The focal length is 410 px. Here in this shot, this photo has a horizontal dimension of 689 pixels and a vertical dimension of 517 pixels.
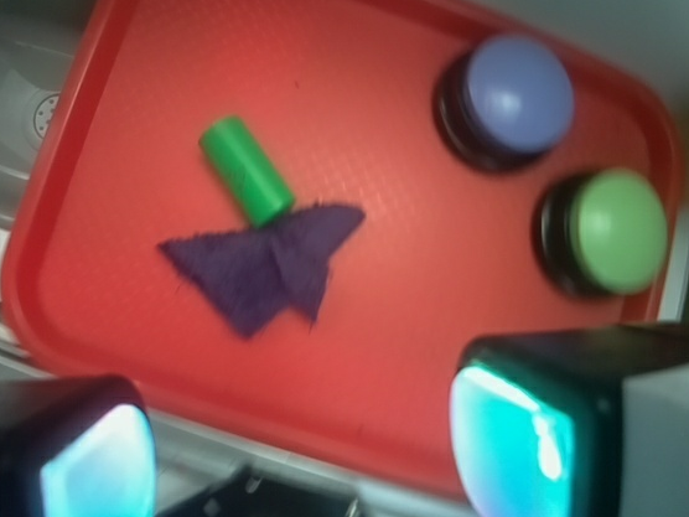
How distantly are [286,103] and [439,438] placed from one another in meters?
0.233

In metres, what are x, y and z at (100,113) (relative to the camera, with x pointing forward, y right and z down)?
(0.235, -0.150, -0.090)

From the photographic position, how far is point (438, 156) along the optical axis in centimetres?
27.1

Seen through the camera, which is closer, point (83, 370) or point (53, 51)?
point (83, 370)

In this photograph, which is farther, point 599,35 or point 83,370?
point 599,35

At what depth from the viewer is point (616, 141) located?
0.970ft

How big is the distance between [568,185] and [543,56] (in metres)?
0.082

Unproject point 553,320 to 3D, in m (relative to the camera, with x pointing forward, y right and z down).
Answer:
(0.279, 0.139, 0.041)

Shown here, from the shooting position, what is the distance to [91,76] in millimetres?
228

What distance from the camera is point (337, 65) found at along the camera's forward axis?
26.3cm

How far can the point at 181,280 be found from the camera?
237 mm

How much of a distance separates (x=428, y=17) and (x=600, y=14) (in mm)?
111

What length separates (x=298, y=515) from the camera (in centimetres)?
22.7

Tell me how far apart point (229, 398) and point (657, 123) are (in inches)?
13.86

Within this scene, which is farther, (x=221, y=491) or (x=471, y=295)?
(x=471, y=295)

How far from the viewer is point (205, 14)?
0.819 feet

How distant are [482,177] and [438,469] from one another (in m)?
0.188

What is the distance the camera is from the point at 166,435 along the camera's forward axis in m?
0.229

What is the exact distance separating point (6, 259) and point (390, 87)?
0.853 feet

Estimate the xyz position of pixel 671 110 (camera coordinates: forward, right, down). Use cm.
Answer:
(29.4, 24.2, -10.8)

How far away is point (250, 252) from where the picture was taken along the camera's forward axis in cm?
23.4
